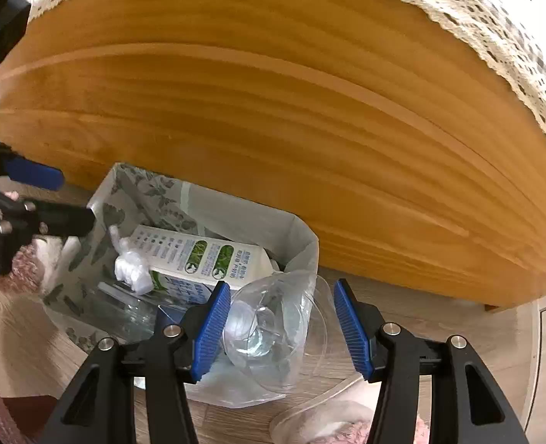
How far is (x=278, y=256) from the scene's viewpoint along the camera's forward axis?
11.57 inches

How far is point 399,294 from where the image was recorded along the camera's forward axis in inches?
16.60

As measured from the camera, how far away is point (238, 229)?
277 millimetres

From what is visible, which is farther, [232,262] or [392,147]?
[232,262]

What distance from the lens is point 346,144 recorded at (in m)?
0.155

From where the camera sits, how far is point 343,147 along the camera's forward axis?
0.157 meters

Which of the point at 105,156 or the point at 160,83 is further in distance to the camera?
the point at 105,156

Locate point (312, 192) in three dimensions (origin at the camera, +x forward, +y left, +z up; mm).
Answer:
(211, -35, 27)

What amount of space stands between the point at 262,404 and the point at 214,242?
0.868 ft

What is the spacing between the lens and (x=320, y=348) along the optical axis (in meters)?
0.351

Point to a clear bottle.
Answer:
[272,330]

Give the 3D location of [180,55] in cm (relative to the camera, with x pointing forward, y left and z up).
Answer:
(11.8, 6.2, 10.8)

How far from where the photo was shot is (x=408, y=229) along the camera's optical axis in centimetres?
22.1

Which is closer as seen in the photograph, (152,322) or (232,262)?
(152,322)

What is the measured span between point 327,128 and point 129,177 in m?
0.232

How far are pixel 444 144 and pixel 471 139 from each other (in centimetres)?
2.2

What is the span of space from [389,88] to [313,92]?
46 millimetres

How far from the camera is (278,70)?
4.69 inches
